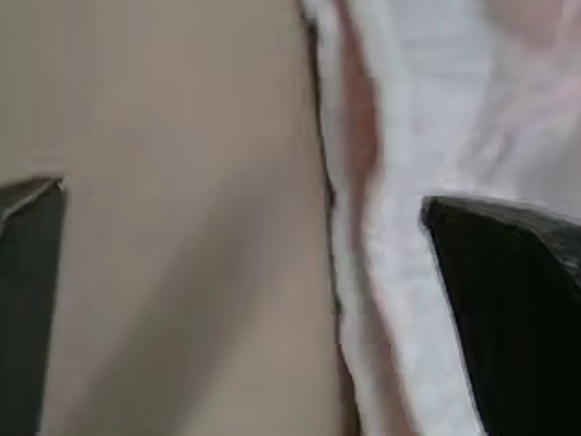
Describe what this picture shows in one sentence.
A blurry close-up shows two dark gripper fingers over a plain beige surface and a white and pink piece of fabric.
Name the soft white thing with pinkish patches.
A piece of fabric
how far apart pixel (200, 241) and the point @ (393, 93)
2.2 inches
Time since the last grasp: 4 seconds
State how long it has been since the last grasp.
4 seconds
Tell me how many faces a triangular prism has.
A triangular prism has five faces.
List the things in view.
A beige surface, some light-coloured cloth and two black gripper fingers are in view.
